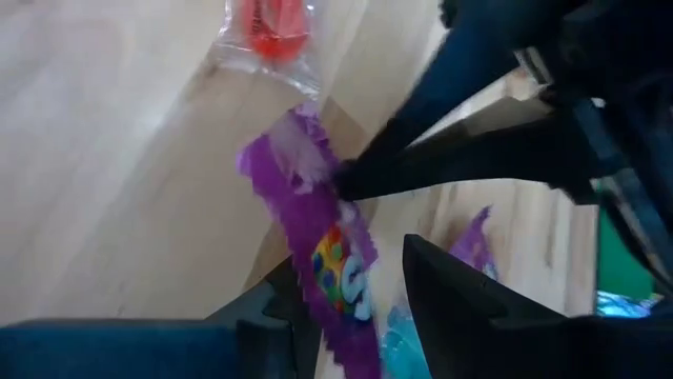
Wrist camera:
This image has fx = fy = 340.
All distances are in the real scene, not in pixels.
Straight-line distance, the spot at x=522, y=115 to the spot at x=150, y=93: 0.11 metres.
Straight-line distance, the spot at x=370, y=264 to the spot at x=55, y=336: 0.12 metres.
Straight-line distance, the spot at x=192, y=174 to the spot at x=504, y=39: 0.09 metres.
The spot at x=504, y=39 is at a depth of 0.09 metres.
